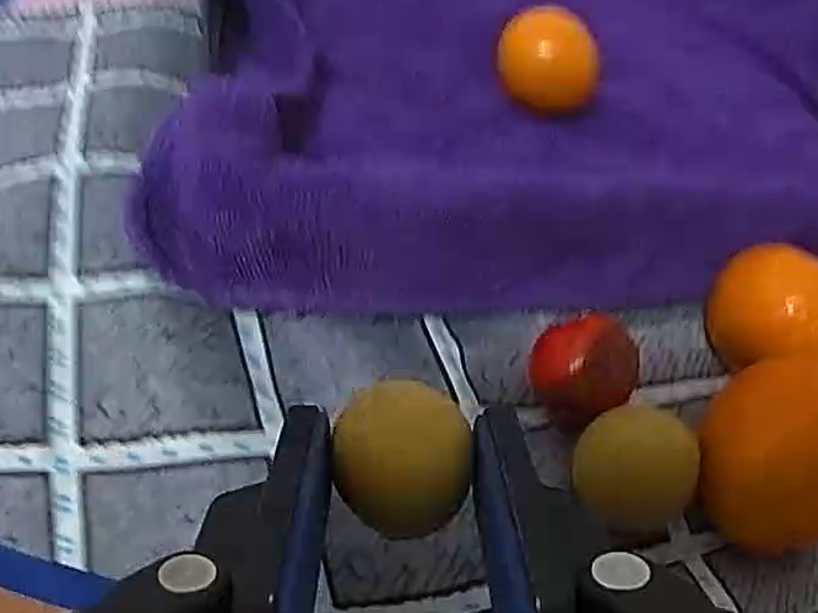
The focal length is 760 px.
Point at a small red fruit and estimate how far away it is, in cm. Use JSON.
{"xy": [583, 352], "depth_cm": 15.2}
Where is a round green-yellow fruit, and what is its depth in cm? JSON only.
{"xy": [400, 455], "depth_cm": 10.8}
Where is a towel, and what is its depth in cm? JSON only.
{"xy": [535, 147], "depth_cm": 22.3}
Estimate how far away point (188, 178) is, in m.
0.148
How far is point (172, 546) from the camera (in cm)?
12.1
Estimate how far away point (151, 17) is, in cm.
23.7
